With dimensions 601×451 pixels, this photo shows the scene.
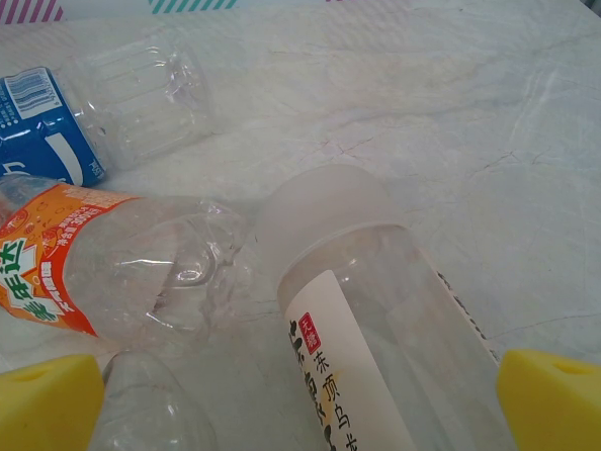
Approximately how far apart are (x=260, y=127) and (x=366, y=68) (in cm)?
10.3

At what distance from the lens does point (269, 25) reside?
0.353 m

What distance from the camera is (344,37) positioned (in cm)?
33.4

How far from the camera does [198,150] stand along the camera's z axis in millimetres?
248

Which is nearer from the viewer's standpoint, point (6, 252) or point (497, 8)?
point (6, 252)

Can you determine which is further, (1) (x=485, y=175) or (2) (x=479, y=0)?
(2) (x=479, y=0)

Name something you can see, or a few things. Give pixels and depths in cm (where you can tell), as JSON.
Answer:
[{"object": "white-labelled clear bottle", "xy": [357, 333]}, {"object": "orange-labelled bottle", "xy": [94, 272], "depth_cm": 13.5}]

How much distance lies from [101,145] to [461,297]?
0.195 meters

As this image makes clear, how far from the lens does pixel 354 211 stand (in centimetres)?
14.2

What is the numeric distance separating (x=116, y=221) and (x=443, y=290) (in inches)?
4.50

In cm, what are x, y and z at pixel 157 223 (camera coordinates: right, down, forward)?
(-5.3, -0.1, 14.7)

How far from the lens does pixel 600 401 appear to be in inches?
2.60

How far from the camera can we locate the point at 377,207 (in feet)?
0.479

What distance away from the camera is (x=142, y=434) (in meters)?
0.146

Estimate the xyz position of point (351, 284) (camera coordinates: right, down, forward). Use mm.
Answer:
(16, 19, 127)

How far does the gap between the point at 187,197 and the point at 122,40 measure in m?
0.216

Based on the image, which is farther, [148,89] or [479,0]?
[479,0]

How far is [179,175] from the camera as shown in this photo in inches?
9.24
